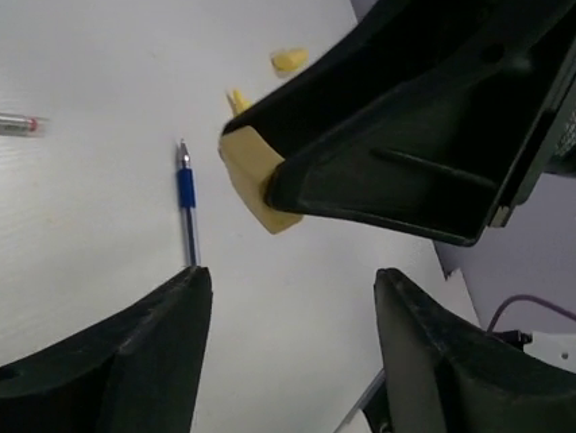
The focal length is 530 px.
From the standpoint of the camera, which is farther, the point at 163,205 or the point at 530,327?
the point at 530,327

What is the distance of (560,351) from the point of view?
470 millimetres

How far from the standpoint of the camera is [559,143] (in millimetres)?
208

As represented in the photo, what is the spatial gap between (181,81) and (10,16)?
0.133 metres

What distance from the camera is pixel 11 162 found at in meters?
0.295

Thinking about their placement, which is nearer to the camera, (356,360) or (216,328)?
(216,328)

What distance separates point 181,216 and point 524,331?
2.065 feet

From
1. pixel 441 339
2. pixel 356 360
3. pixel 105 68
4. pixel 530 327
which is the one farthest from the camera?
pixel 530 327

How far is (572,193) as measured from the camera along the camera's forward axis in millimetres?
718

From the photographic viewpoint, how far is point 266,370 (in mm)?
417

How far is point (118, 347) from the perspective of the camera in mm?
90

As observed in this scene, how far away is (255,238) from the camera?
447mm

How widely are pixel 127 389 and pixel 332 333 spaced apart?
1.410 ft

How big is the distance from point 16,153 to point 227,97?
0.671 ft

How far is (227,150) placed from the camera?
17.0 cm

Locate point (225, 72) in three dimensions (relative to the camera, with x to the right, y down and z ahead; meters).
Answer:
(-0.055, -0.128, 0.472)

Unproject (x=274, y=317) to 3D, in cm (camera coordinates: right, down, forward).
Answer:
(-1.1, 8.4, 44.1)

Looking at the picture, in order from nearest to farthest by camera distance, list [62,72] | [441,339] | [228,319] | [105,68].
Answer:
[441,339]
[62,72]
[105,68]
[228,319]

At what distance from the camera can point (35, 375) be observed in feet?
0.246

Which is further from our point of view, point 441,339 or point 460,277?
point 460,277

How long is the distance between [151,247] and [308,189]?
0.224m

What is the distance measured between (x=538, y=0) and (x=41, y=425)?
16.7 cm

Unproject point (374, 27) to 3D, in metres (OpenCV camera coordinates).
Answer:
(0.032, -0.069, 0.191)
